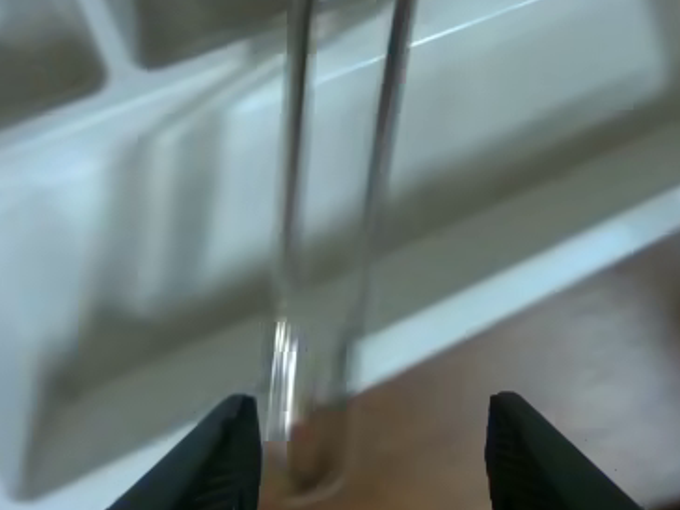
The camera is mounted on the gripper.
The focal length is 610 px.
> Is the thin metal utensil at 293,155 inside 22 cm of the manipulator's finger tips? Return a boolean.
True
